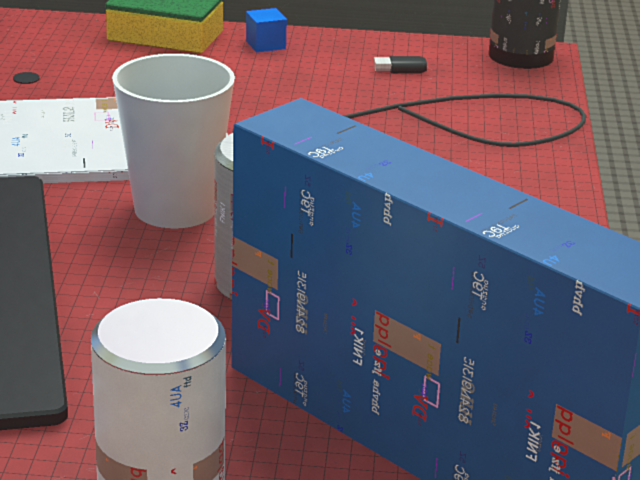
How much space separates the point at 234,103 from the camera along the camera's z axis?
138.7 centimetres

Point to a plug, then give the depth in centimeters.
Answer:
(401, 64), 145.2 centimeters

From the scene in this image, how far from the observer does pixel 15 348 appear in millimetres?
1008

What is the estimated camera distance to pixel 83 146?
1.28 metres

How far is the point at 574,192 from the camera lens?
125.7cm

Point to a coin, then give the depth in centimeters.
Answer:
(26, 78), 141.5 centimeters

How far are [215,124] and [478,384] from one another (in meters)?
0.37

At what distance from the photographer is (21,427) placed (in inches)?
37.38

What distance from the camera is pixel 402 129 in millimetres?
1351

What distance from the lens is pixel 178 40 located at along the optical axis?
1.48 meters

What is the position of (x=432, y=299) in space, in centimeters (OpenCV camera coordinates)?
(6.3, 3.3, 86.1)

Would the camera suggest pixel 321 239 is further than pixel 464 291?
Yes

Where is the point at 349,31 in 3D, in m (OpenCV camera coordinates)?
(0.030, -0.209, 1.549)

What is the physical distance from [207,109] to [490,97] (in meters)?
0.37

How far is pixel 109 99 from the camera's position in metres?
1.36

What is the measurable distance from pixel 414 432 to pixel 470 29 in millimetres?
966

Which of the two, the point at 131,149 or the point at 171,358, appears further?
the point at 131,149

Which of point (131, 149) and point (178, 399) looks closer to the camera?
point (178, 399)

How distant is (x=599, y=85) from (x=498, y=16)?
183.0 cm
